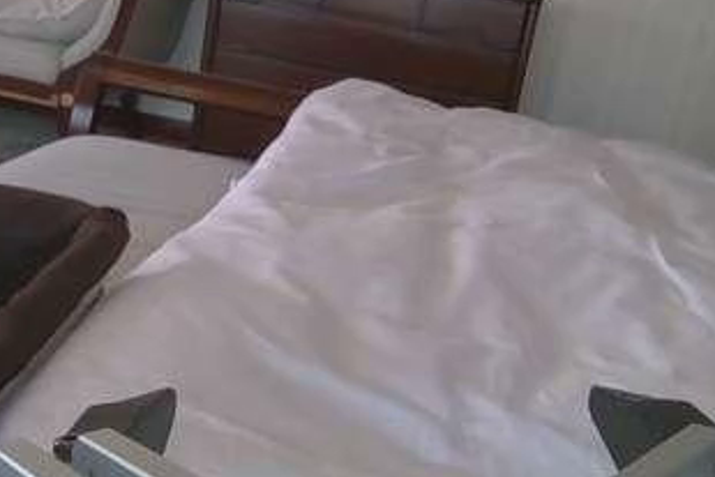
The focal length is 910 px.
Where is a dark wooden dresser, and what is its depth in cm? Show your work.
Pixel: (303, 14)
Opposite edges: (212, 3), (529, 52)
Size in pixels = √((529 - 212)² + (52 - 3)²) = 321 px
Real size ≈ 112.9 cm
Depth = focal length × real size / size in pixels = 910 × 112.9 / 321 = 320.1 cm
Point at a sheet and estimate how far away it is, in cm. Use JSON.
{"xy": [407, 300], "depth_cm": 68.3}
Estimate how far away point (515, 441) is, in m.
0.518
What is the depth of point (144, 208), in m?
1.371
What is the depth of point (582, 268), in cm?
84.7
